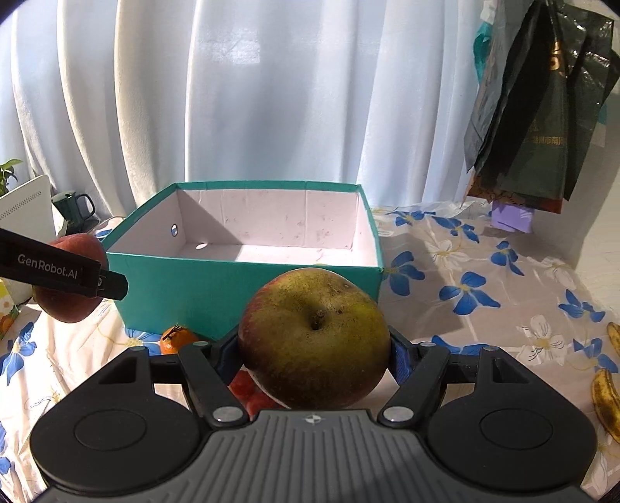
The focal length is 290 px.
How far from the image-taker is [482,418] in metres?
0.049

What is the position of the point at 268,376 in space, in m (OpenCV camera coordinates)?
(-0.016, 0.041, 0.097)

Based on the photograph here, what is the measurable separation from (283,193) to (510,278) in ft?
1.262

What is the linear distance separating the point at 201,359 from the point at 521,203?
47.7 centimetres

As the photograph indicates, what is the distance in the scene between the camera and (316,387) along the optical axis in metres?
0.093

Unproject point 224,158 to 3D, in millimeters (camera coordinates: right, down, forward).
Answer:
(-166, -191, 497)

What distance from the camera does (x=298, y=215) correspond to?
0.421 meters

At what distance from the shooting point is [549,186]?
282 millimetres

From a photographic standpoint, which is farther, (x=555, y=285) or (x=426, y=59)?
(x=426, y=59)

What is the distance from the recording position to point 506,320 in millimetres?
314

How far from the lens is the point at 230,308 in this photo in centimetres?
25.1

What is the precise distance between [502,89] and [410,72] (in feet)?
0.718

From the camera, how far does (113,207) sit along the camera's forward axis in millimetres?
522

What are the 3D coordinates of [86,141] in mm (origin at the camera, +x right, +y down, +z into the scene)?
(-455, -241, 410)

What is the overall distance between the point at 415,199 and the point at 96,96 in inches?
28.07

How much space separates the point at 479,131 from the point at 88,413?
0.487 metres

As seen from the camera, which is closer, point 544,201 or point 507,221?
point 544,201

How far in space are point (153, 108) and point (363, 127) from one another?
0.398 metres

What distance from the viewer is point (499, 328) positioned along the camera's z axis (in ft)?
0.996

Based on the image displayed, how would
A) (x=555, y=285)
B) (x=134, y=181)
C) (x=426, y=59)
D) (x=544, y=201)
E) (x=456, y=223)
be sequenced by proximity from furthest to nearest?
(x=456, y=223) → (x=134, y=181) → (x=426, y=59) → (x=555, y=285) → (x=544, y=201)

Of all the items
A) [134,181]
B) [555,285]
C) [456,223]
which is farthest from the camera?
[456,223]

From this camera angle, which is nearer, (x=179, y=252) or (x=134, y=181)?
(x=179, y=252)

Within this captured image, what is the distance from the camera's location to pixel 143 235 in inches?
12.98
